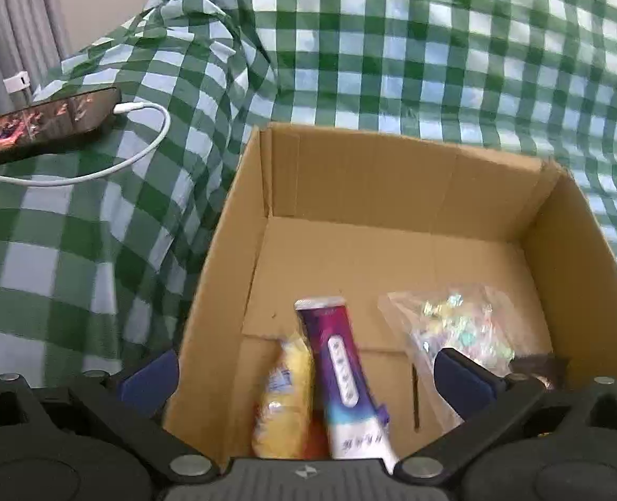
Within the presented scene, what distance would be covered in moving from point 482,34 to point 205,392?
0.55 meters

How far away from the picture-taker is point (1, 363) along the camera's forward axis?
15.1 centimetres

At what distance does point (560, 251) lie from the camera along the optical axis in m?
0.30

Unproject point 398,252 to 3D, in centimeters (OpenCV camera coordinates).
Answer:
(8.3, 0.2, 35.8)

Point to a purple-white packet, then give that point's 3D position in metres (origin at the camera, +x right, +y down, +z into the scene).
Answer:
(343, 373), at (0.024, 0.082, 0.253)

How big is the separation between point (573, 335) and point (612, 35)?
20.08 inches

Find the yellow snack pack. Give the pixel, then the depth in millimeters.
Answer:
(280, 399), 232 millimeters

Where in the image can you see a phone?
(37,132)

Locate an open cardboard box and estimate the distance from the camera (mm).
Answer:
[399,188], 342 mm

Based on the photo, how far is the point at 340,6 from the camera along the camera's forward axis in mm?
457

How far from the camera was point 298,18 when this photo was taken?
0.47 m

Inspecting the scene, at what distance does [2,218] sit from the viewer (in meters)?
0.19

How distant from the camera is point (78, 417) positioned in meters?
0.08

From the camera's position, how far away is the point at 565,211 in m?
0.30

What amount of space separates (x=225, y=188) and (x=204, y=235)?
2.72 inches

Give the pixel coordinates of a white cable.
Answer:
(110,169)

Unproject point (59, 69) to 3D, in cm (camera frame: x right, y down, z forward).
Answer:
(-27.3, -20.0, 33.5)

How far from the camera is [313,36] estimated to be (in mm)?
486

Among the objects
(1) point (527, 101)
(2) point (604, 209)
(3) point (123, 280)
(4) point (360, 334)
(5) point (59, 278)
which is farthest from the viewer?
(1) point (527, 101)

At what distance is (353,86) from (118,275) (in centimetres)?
42.5

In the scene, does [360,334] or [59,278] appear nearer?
[59,278]
